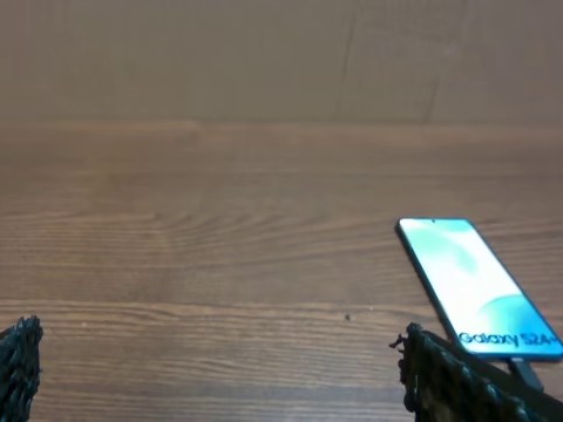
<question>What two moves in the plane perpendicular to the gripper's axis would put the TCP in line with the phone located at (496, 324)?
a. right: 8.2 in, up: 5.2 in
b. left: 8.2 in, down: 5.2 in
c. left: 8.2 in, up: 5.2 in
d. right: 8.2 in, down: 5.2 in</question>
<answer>d. right: 8.2 in, down: 5.2 in</answer>
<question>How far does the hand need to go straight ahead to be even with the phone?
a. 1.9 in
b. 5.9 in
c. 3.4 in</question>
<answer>b. 5.9 in</answer>
